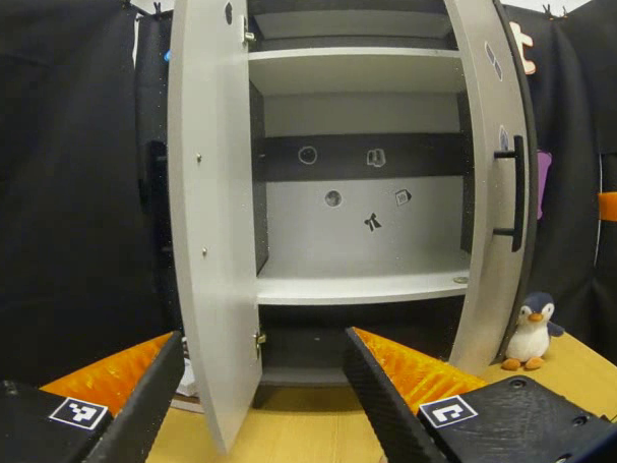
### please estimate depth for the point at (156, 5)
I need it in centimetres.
87.7 cm

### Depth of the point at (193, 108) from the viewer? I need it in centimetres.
24.5 cm

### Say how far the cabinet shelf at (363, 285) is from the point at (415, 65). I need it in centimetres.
45.4 cm

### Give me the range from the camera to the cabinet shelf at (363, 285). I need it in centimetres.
56.1 cm

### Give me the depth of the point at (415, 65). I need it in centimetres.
49.3 cm

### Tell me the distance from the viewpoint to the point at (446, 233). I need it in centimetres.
76.2 cm

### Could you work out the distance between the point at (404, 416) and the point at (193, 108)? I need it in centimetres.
27.7 cm

